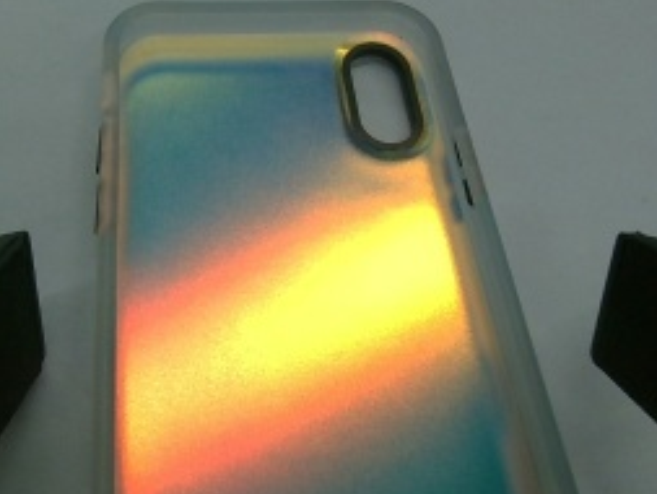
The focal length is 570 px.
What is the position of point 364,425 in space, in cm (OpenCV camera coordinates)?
(0.6, 3.1, 10.0)

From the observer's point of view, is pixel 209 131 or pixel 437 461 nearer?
pixel 437 461

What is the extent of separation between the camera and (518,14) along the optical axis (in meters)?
0.159

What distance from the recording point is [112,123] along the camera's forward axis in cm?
11.8

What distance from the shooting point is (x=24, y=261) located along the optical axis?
0.244 ft

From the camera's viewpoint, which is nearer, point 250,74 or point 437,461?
point 437,461

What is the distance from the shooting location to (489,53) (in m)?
0.150

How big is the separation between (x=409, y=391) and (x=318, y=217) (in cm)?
3.8

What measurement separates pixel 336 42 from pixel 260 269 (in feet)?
0.211

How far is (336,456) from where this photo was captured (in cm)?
9.7

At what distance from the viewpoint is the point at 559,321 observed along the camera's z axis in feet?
0.387

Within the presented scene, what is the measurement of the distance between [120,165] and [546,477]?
10.0cm

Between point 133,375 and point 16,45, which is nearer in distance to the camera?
point 133,375

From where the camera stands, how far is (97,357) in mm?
96

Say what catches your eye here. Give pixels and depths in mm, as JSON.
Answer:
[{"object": "phone case", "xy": [292, 323], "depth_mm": 106}]

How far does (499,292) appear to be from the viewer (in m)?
0.118

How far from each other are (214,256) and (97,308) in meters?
0.024

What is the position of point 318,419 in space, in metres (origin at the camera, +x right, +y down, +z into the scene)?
(-0.002, 0.030, 0.099)
